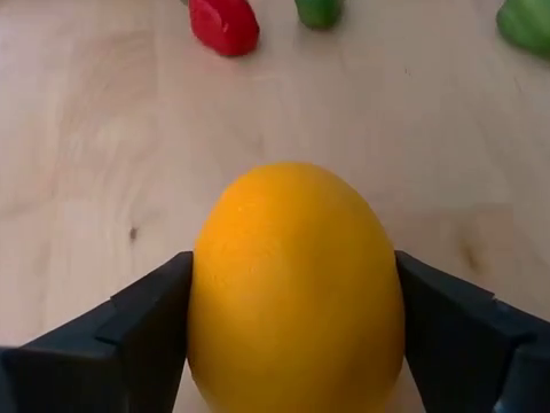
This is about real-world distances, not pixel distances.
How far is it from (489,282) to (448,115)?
0.235 feet

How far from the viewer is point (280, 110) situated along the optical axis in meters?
0.17

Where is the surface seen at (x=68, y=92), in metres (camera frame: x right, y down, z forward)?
(-0.100, -0.055, 0.175)

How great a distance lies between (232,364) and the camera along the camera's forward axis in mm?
75

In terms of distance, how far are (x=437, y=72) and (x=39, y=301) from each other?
0.623 feet

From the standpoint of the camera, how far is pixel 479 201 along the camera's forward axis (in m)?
0.14

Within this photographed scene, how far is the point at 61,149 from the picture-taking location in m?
0.16

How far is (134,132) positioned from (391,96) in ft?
0.38

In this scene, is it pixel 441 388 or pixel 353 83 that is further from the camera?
pixel 353 83

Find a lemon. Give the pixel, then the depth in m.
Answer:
[293, 286], 0.075 m

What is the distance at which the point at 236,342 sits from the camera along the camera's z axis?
0.245 feet

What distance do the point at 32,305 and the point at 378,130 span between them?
151mm

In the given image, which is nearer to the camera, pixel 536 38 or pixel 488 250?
pixel 488 250

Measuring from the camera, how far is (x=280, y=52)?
0.18 m

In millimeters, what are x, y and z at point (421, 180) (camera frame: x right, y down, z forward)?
(57, -10, 147)

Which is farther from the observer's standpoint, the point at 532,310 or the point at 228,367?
the point at 532,310

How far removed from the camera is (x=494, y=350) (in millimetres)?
63

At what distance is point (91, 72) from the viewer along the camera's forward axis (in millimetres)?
180
